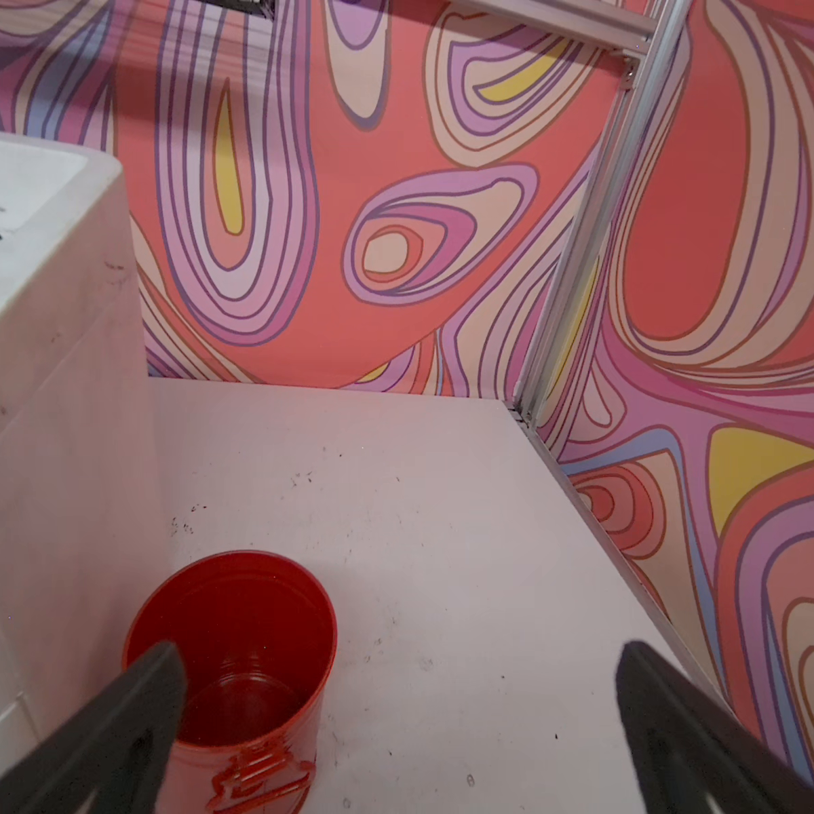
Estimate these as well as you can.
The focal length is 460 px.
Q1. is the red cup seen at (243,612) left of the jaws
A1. yes

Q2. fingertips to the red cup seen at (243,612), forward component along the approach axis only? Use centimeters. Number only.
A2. 12.2

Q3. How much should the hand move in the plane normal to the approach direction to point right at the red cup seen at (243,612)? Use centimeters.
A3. left by 9.4; down by 12.8

